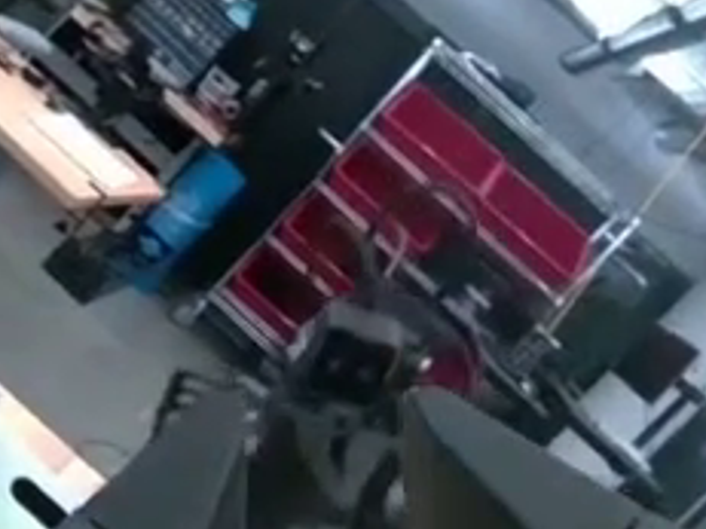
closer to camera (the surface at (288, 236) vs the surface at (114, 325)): The surface at (114, 325)
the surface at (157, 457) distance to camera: 0.3 feet
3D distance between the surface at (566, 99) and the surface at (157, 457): 15.1 feet
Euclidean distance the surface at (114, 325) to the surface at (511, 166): 6.2 feet
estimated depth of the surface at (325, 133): 14.6 feet
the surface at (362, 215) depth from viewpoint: 14.6 feet
